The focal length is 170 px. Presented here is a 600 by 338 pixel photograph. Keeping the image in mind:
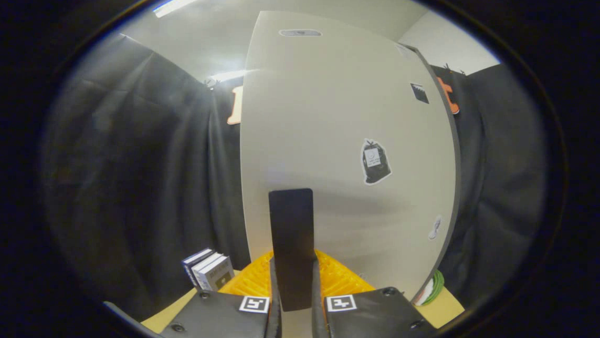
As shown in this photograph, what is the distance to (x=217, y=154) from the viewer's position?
838 mm

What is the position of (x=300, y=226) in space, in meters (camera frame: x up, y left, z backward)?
(-0.045, 0.000, -0.112)

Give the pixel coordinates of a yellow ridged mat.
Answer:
[340, 278]

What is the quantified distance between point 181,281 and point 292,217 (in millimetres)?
873

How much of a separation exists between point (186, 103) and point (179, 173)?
43.7 cm

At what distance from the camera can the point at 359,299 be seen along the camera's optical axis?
54 millimetres

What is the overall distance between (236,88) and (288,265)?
1069 millimetres

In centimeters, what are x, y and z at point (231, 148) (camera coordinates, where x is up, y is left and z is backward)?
(12.5, 34.6, -82.5)

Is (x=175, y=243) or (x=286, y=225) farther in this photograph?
(x=175, y=243)

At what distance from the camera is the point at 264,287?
2.91 inches

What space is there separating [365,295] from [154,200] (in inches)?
31.27

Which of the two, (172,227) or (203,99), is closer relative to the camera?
(172,227)

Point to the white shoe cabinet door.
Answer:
[346,144]

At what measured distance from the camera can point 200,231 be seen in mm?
723

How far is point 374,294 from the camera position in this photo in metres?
0.056

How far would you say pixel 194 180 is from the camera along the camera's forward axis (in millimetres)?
757

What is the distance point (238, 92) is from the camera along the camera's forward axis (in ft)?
2.835

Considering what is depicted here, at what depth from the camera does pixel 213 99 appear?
90.5 cm

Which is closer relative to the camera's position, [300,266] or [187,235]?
[300,266]
